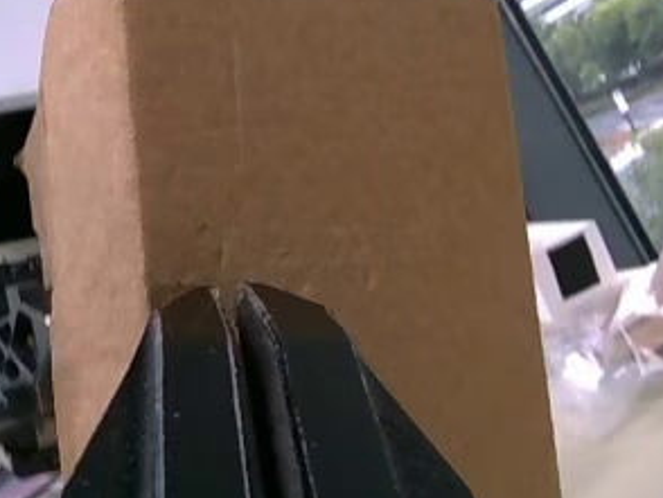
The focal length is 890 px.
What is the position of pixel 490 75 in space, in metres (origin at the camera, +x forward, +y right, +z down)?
(0.142, 0.024, -0.027)

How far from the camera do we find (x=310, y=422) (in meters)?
0.069

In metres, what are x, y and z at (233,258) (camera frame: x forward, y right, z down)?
(0.107, -0.012, 0.001)

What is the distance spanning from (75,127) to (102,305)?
2.5cm

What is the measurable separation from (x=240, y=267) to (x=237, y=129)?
0.057ft

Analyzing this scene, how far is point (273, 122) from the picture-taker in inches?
4.47

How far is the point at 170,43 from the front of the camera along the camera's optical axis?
4.19 inches

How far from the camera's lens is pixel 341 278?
0.382ft

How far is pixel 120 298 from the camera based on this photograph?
0.107m

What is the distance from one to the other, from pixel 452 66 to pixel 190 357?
0.077 metres

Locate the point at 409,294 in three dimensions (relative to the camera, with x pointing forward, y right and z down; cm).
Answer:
(12.5, 1.0, 0.6)

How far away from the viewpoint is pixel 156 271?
0.101 metres

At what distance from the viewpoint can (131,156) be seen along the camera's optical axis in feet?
0.334

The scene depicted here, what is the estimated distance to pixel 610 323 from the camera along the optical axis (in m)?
0.651

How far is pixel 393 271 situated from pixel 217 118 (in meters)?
0.033

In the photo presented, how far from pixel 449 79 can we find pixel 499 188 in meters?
0.018

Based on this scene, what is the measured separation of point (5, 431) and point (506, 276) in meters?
0.132

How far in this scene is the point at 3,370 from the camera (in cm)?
21.4
